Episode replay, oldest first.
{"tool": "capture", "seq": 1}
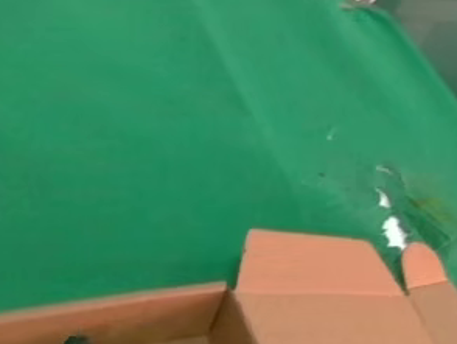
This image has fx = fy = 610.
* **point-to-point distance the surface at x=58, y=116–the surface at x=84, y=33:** 12.6 cm
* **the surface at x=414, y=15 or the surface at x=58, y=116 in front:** the surface at x=58, y=116
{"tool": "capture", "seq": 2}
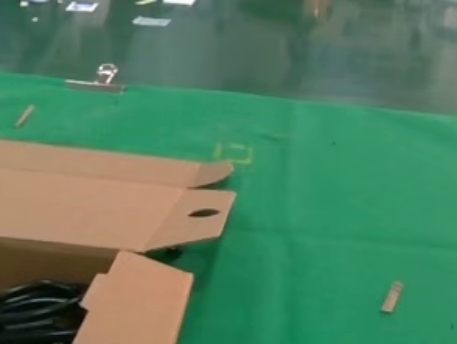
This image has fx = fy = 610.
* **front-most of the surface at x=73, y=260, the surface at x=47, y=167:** the surface at x=73, y=260
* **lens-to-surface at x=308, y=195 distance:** 56.6 cm
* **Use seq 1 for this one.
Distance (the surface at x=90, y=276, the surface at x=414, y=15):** 237.3 cm
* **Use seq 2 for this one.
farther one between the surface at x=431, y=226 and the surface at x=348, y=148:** the surface at x=348, y=148
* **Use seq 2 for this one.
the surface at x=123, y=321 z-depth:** 34.1 cm
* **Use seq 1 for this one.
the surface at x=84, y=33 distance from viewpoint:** 61.9 cm
